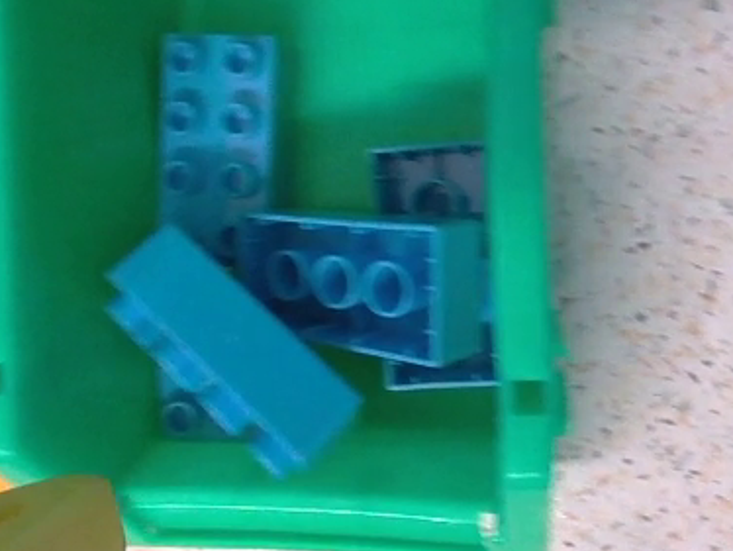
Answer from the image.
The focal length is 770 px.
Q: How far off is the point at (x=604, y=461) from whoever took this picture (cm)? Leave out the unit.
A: 21.9
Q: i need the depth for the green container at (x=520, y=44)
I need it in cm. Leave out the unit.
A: 13.8
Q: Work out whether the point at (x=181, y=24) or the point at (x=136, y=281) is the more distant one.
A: point at (x=181, y=24)
